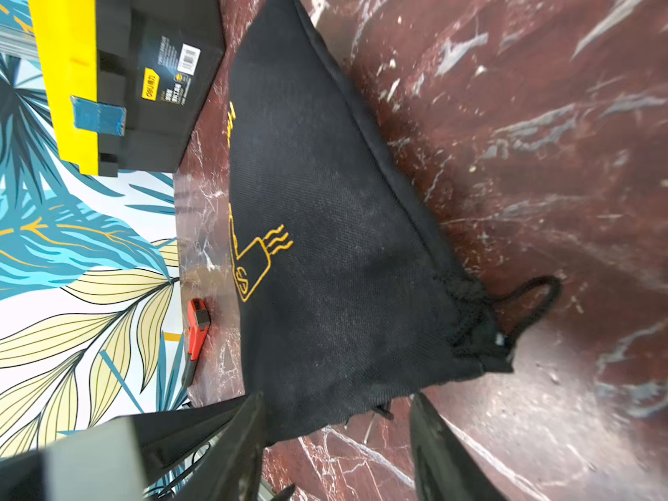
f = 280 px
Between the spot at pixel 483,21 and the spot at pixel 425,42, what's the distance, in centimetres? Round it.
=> 3 cm
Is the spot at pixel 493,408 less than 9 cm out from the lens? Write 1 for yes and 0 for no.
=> 0
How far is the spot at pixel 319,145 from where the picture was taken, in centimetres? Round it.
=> 14 cm
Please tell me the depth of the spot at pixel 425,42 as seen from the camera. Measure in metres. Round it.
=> 0.15 m
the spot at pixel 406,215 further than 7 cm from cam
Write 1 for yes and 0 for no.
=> 1
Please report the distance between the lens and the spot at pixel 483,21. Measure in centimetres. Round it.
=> 13 cm
